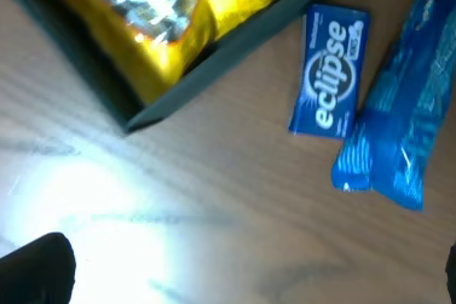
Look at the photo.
In which direction and by how much should the end effector translate sideways to align with the blue packet @ column 335, row 26? -> Right: 4.6 cm.
how about the blue packet @ column 335, row 26, up or down from the gripper's centerline in the gripper cam? -> Up.
How far is the blue packet @ column 335, row 26 beyond where the jaws currently end, along the gripper axis? -> 16.0 cm.
